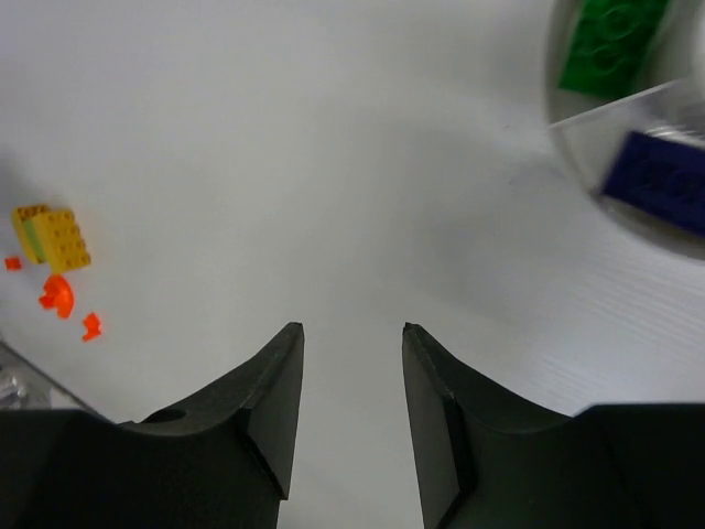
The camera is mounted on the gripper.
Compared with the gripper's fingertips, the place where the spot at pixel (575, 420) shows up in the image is lower.
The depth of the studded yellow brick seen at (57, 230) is 44.8 centimeters.
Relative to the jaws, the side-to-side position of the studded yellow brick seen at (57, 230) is 31.1 centimeters to the left.
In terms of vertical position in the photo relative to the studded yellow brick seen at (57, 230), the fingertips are further down.
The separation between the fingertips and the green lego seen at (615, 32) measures 16.7 centimeters.
